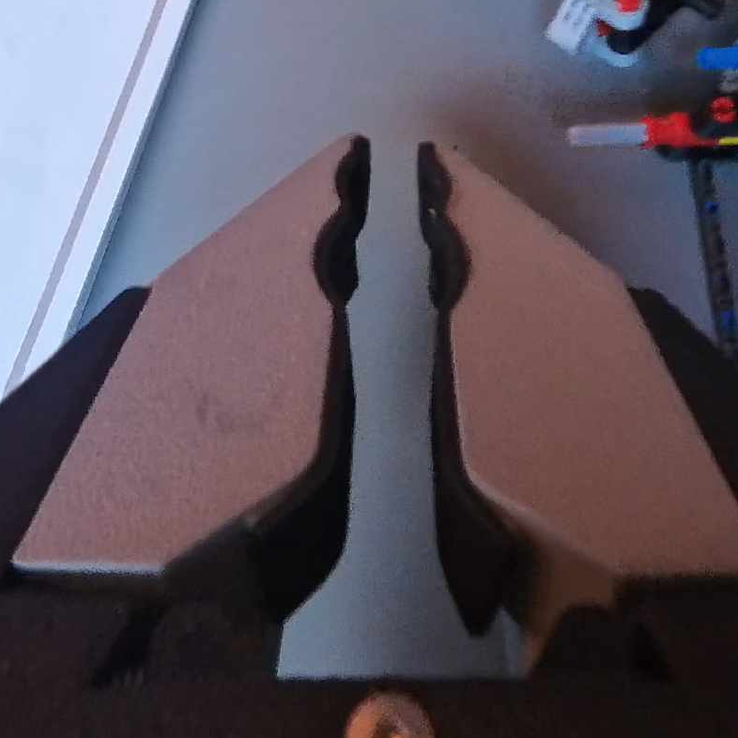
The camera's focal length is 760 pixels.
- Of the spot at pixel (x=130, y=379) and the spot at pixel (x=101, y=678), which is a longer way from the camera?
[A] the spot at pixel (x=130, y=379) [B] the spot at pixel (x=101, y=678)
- [A]
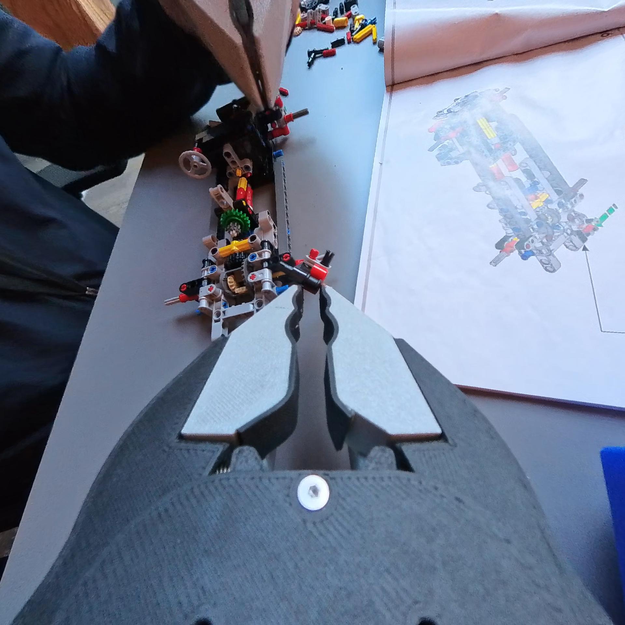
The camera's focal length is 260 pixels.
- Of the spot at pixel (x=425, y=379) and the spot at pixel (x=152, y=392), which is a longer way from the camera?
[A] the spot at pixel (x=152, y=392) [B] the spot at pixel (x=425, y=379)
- [A]
